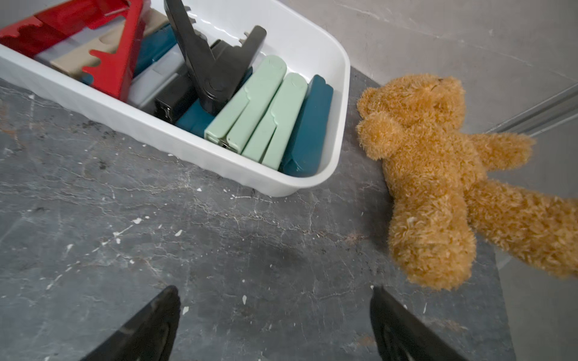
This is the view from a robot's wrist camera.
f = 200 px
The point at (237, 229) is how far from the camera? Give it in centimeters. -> 21.1
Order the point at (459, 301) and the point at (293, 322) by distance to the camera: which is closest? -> point at (293, 322)
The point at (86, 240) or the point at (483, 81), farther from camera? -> point at (483, 81)
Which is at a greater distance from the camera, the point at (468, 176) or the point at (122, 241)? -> point at (468, 176)
